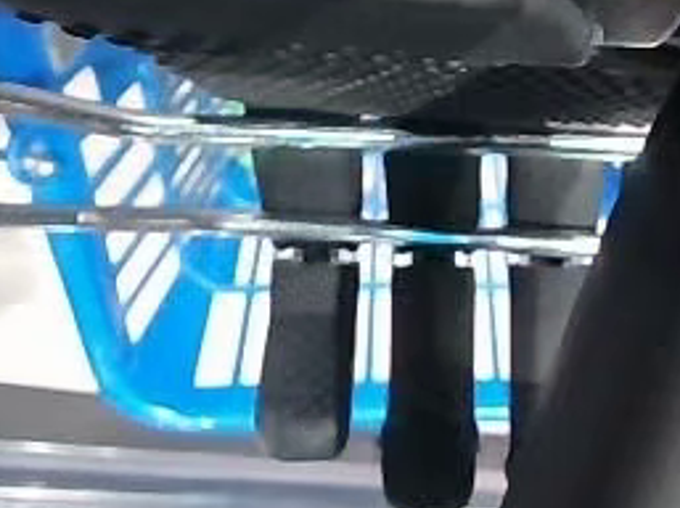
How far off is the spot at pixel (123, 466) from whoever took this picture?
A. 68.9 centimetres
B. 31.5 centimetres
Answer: A
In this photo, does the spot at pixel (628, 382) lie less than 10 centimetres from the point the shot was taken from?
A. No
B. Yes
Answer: B
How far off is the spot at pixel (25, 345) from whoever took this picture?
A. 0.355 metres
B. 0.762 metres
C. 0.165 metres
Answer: B
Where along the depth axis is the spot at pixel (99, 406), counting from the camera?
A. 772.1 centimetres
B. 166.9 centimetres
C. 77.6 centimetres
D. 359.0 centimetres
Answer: C
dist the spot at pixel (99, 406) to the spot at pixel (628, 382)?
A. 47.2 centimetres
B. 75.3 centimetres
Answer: B
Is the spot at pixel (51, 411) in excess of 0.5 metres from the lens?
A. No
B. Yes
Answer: B
